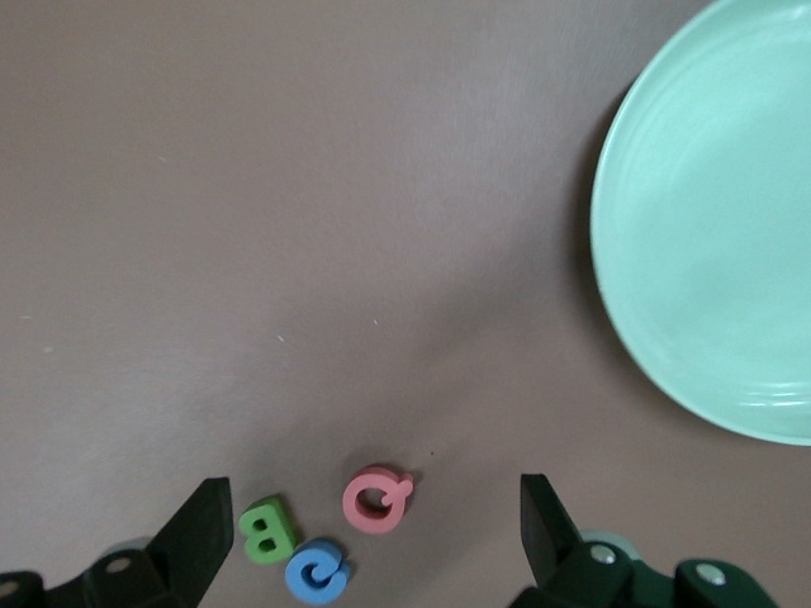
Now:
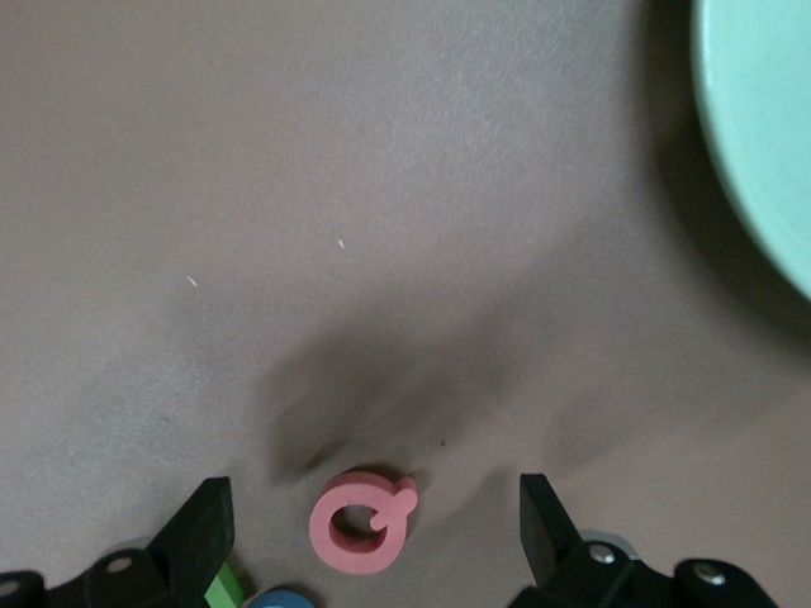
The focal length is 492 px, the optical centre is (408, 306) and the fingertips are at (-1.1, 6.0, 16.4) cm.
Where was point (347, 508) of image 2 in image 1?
[367, 490]
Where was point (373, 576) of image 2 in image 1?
[382, 536]
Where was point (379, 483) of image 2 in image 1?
[389, 475]
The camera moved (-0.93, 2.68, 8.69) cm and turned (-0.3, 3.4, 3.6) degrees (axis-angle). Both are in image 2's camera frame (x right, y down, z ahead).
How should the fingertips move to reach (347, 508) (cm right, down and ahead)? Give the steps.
Same point in image 1: (367, 490)
Lens distortion: small
Without the rotation = (367, 490) rotated by (0.3, -3.4, -3.6) degrees = (349, 491)
Shift in y = 491 - 508 = -17 px
Pixels from centre = 491 - 306 = 185 px
Depth = (focal length × move down - pixels from centre × move ahead) / shift = (492 × 2.68 - 185 × 8.69) / (-17) = (1318.56 - 1607.65) / (-17) = -289.09 / (-17) = 17.0 cm
Right of the camera = (x - centre x) × depth / focal length = (347 - 408) × 17.0 / 492 = -2.1 cm
Down from the camera = (y - centre y) × depth / focal length = (508 - 306) × 17.0 / 492 = 7.0 cm
Offset = (right, down, depth) - fingertips = (-2.1, 7.0, 17.0) - (-1.1, 6.0, 16.4) = (-1.0, 1.0, 0.6) cm
Would closing now pinch that exact spot? maybe
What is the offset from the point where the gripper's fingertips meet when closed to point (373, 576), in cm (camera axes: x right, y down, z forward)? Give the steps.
Same point in image 1: (382, 536)
Lens distortion: small
Without the rotation = (382, 536) rotated by (0.3, -3.4, -3.6) degrees = (367, 536)
Shift in y = 536 - 576 = -40 px
Pixels from centre = 536 - 306 = 230 px
Depth = (focal length × move down - pixels from centre × move ahead) / shift = (492 × 2.68 - 230 × 8.69) / (-40) = (1318.56 - 1998.7) / (-40) = -680.14 / (-40) = 17.0 cm
Right of the camera ≈ -1.2 cm
Down from the camera ≈ 9.5 cm
Offset = (right, down, depth) - fingertips = (-1.2, 9.5, 17.0) - (-1.1, 6.0, 16.4) = (-0.1, 3.5, 0.6) cm
Would closing now pinch that exact spot? no
